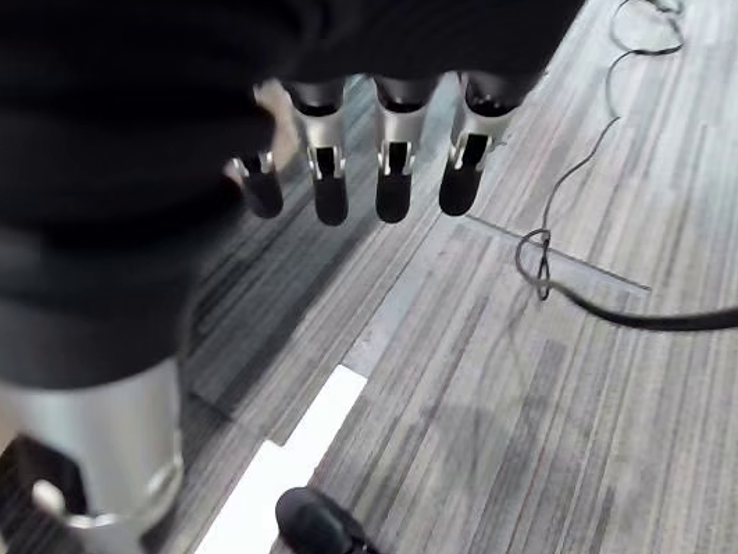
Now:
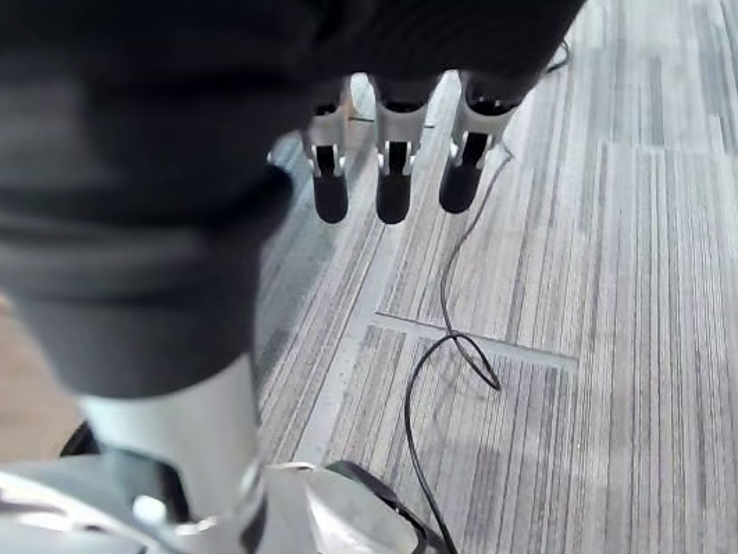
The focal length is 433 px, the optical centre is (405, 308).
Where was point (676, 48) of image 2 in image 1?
on the gripper
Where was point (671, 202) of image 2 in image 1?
on the gripper
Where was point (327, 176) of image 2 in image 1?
on the gripper
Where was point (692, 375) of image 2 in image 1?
on the gripper
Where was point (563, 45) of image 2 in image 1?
on the gripper
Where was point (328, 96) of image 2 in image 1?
on the gripper
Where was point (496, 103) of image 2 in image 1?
on the gripper
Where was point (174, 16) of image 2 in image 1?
[55, 21]
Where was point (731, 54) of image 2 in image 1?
on the gripper
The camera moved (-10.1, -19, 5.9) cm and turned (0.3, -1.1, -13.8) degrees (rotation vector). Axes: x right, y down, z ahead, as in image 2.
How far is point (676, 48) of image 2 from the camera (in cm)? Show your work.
Match in image 1: it moves with the camera, so can't triangulate
Depth by eye ≈ 4.7 cm
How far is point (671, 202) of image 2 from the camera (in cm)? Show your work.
Match in image 1: it moves with the camera, so can't triangulate
Depth by eye ≈ 5.6 cm
